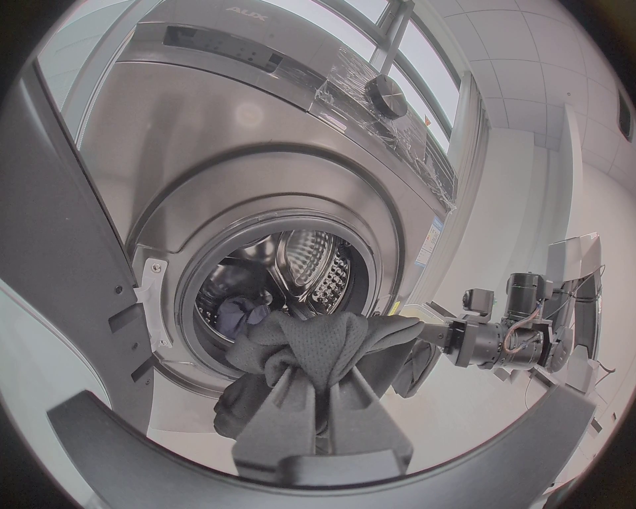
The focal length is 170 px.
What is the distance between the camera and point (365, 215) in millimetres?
234

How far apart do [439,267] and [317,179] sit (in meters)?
2.23

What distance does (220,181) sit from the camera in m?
0.14

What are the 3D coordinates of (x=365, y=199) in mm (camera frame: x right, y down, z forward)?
(66, -72, 222)

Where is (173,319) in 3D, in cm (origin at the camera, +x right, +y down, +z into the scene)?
(-17.3, 8.0, 16.0)

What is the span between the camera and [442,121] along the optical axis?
1238 mm

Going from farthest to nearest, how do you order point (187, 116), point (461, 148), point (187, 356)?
1. point (461, 148)
2. point (187, 356)
3. point (187, 116)

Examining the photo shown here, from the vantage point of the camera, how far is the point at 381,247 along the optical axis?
277mm

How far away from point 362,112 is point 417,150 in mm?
115

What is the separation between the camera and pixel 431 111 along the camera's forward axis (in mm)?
1139

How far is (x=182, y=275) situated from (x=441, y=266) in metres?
2.37

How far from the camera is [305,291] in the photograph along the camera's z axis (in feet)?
1.94

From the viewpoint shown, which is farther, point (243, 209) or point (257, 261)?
point (257, 261)

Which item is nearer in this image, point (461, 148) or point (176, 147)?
point (176, 147)

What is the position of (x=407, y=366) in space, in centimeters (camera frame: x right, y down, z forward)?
(34.0, 42.8, 52.7)

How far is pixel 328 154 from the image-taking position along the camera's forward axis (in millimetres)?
170

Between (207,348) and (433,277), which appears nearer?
(207,348)

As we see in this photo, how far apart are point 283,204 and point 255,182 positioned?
3.7 cm

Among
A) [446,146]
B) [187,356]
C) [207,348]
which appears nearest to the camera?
[187,356]

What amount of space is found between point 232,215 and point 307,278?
452 mm

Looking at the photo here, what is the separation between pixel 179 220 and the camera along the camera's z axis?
13.5 centimetres

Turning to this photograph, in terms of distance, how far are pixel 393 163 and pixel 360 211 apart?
82mm

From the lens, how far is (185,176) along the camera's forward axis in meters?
0.12
